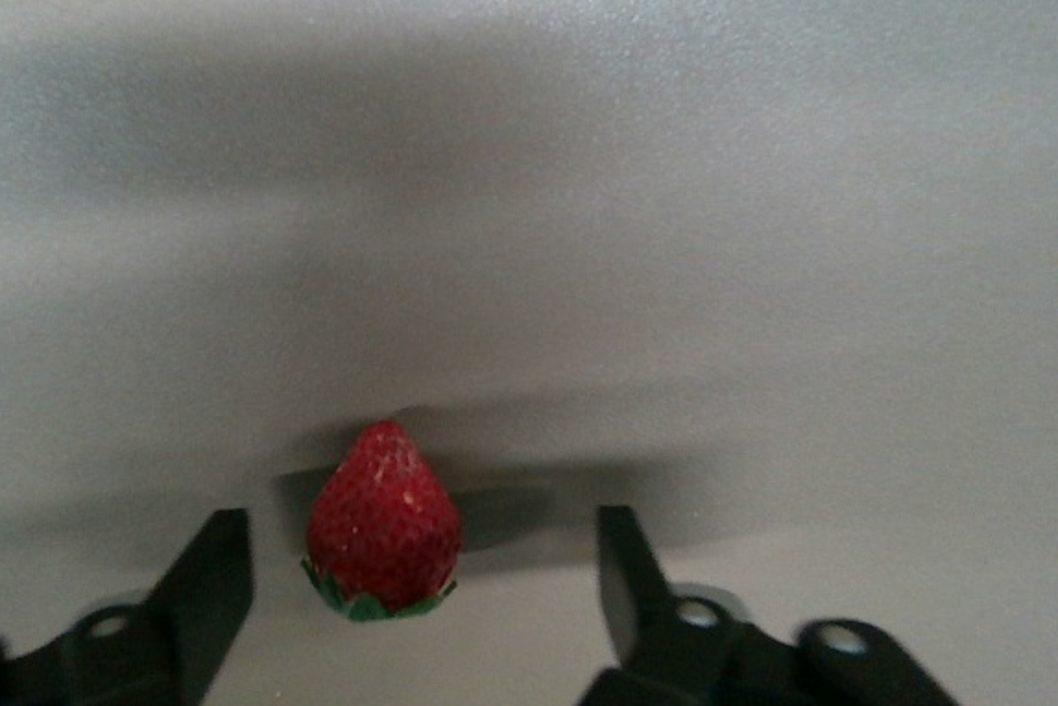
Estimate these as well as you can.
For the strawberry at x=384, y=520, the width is 3.2 centimeters.
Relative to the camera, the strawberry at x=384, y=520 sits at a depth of 13.6 centimeters.
